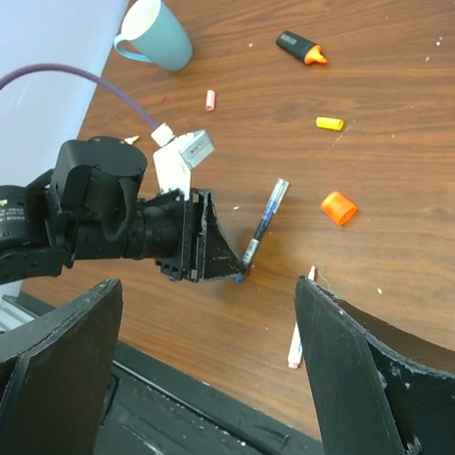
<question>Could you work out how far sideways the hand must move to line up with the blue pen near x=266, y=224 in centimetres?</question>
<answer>Right: 7.1 cm.</answer>
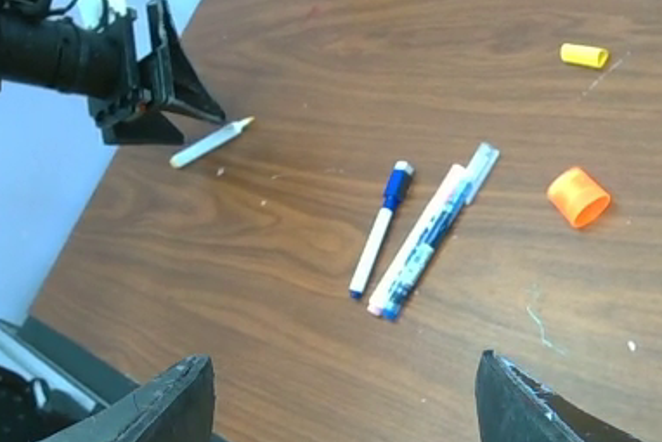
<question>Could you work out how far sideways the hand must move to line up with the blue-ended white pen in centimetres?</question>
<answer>Right: 2.5 cm.</answer>
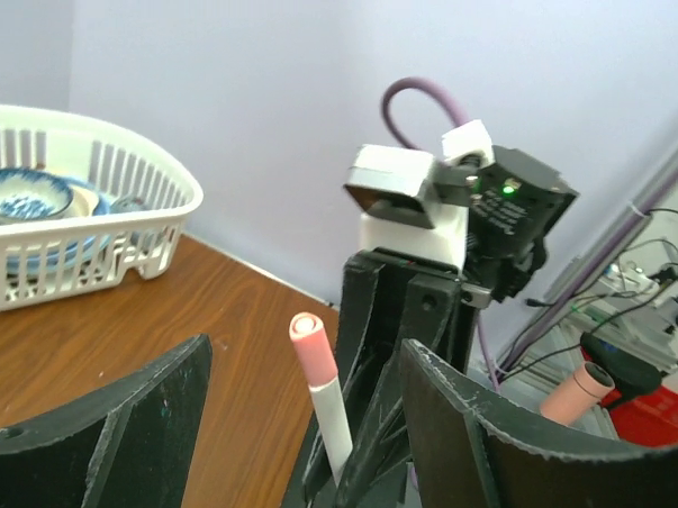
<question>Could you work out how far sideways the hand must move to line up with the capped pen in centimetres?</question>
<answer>Right: 1.0 cm.</answer>
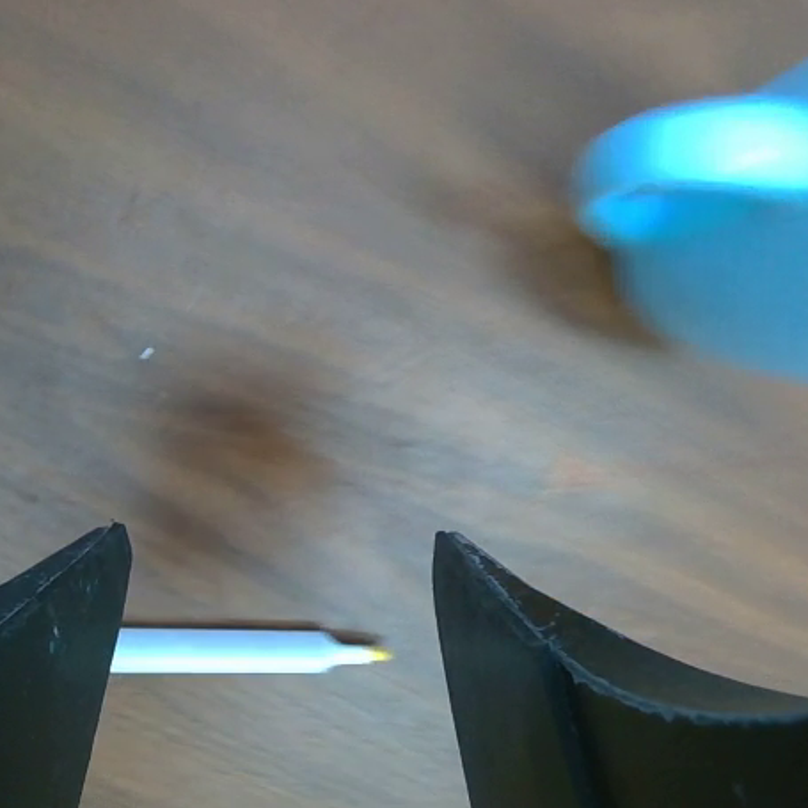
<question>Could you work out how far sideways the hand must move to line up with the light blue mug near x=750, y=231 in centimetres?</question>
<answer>Right: 9.9 cm.</answer>
